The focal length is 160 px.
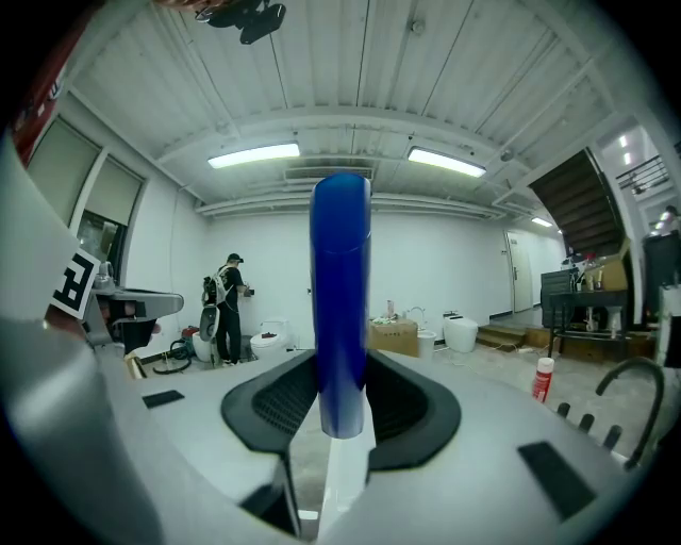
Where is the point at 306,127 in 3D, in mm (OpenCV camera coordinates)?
(-415, -1653, 1484)

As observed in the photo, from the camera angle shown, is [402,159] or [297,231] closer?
[402,159]

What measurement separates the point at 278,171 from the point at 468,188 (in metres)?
3.505

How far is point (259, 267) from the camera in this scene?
8.852 ft

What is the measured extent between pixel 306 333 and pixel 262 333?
760 millimetres

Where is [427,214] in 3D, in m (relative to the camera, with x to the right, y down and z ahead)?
(1.696, -1.095, 2.909)

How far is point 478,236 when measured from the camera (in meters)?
2.898

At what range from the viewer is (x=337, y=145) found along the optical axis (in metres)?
1.786

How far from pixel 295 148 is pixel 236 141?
2.834 feet

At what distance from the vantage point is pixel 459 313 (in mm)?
2682

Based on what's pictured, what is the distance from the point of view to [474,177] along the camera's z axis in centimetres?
212.3

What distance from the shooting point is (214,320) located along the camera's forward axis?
159.8 centimetres

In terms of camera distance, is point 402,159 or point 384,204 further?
point 384,204

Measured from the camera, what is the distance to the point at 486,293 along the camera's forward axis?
275.3 cm

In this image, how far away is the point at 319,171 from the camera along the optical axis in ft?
6.835

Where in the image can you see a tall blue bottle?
[341,297]

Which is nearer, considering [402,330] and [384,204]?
[402,330]

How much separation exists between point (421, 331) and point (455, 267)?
59.28 inches
